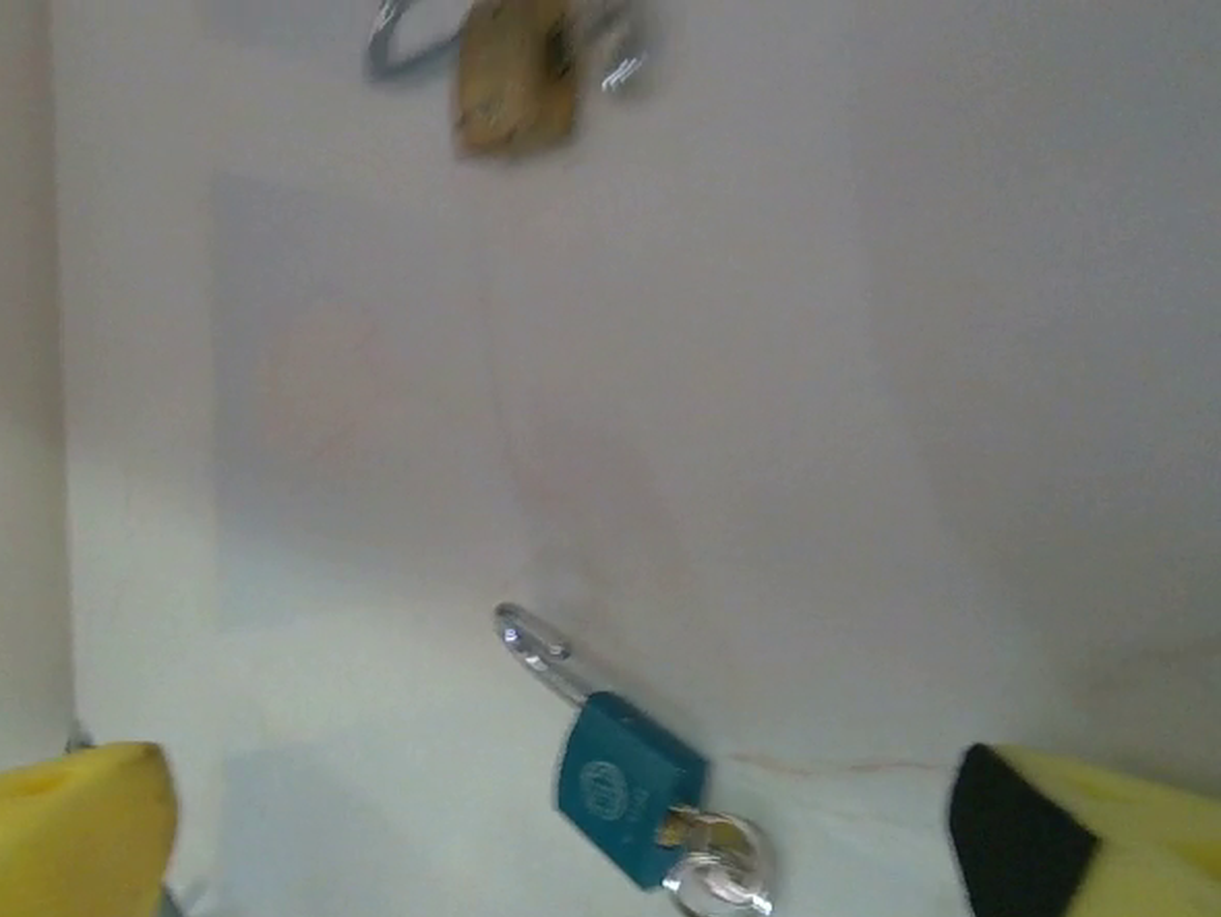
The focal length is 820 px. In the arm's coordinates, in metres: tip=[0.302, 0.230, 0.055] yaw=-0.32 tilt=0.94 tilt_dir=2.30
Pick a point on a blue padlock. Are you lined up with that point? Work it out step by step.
Blue padlock: at (628, 789)
Going straight down, the gripper lands at: (792, 709)
Offset right in the picture ≈ -0.026 m
Offset up in the picture ≈ -0.019 m
Picture right, in the arm's axes = (cos(yaw), sin(yaw)) = (cos(-0.32), sin(-0.32)) = (0.949, -0.315)
Picture up, in the arm's axes = (-sin(yaw), cos(yaw)) = (0.315, 0.949)
Move = offset right · picture right + offset up · picture up = -0.026 · (0.949, -0.315) + (-0.019) · (0.315, 0.949) = (-0.031, -0.010) m
New position = tip + move = (0.302, 0.230) + (-0.031, -0.010) = (0.271, 0.220) m
Distance to move = √((-0.031)² + (-0.010)²) = 0.033 m
Lined up (within 0.02 m)? 0.033 ≥ 0.02, so no
